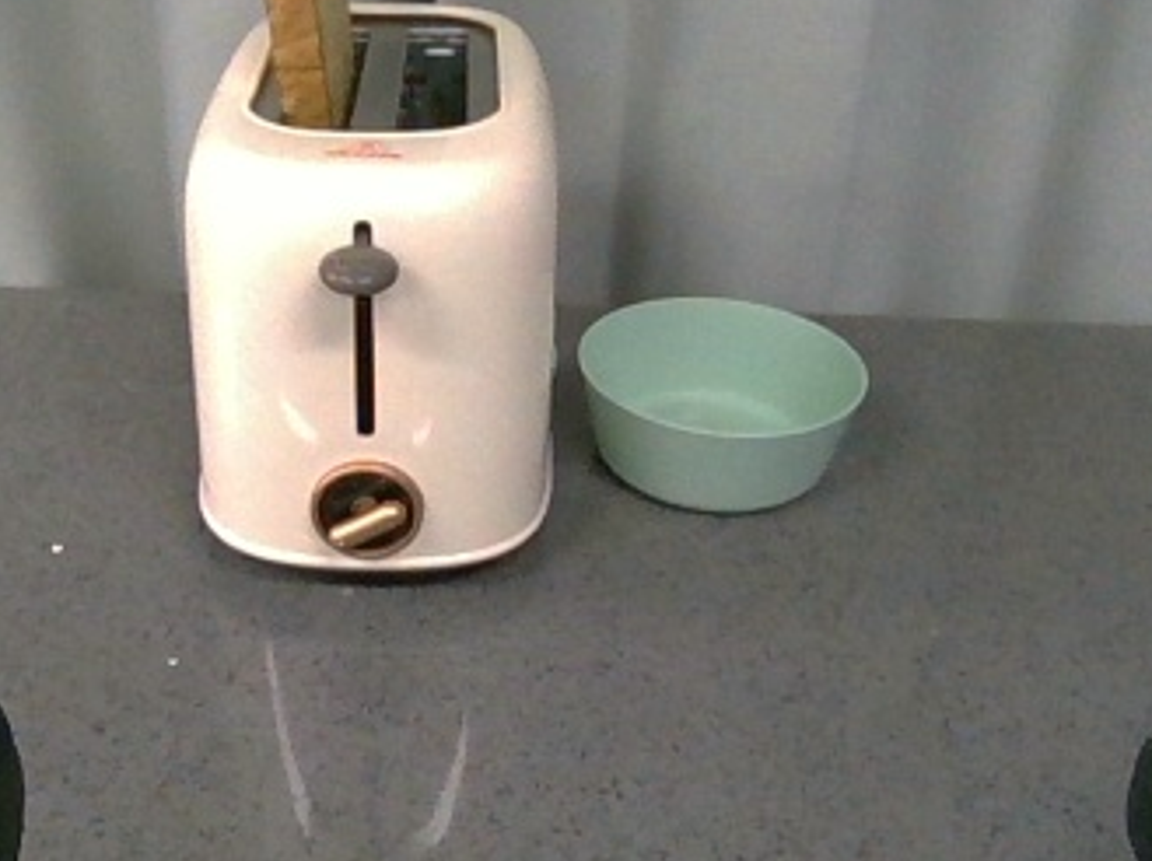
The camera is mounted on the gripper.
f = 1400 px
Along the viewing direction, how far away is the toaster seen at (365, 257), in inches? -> About 17.0 in
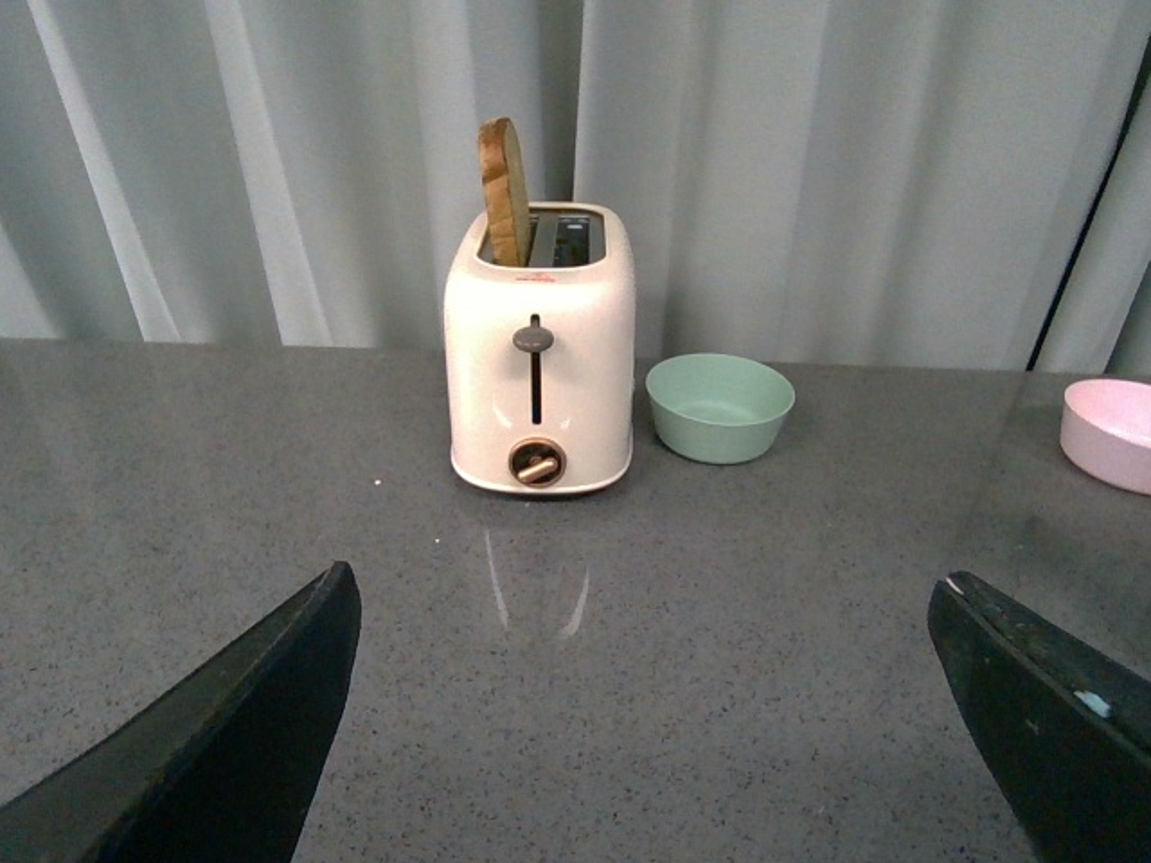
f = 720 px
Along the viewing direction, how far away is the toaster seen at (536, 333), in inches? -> About 17.0 in
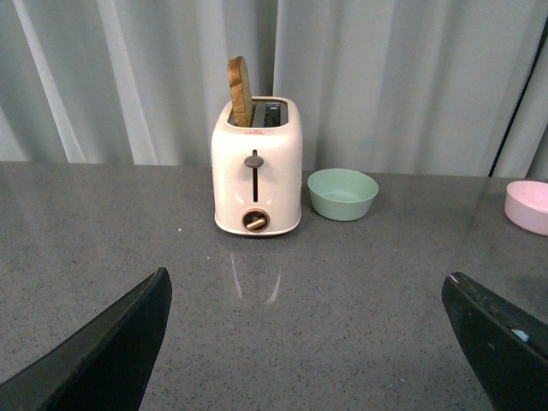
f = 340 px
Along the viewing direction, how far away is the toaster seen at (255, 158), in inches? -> About 17.0 in
